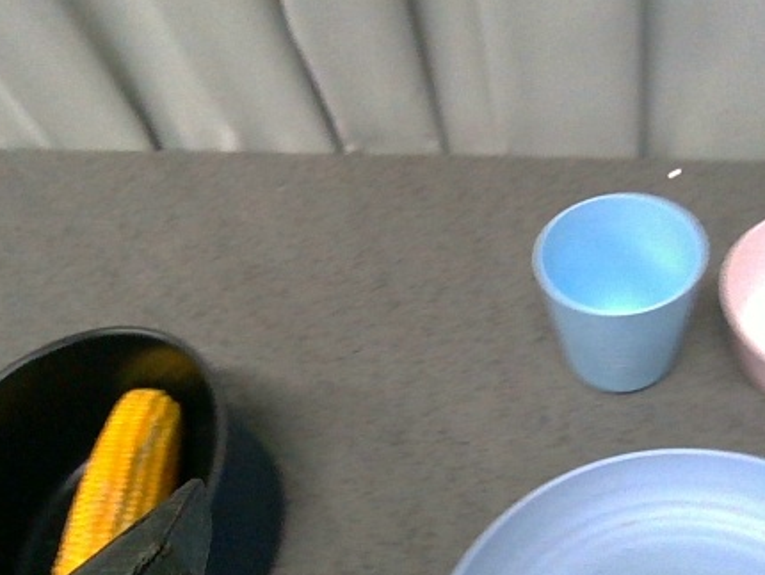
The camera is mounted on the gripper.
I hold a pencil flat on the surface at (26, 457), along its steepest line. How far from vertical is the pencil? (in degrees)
6°
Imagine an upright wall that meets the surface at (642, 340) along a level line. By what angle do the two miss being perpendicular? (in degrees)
81°
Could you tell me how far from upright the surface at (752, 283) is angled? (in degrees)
27°
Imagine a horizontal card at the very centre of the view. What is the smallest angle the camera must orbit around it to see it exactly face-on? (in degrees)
45°
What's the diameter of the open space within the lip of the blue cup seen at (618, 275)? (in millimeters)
73 millimeters
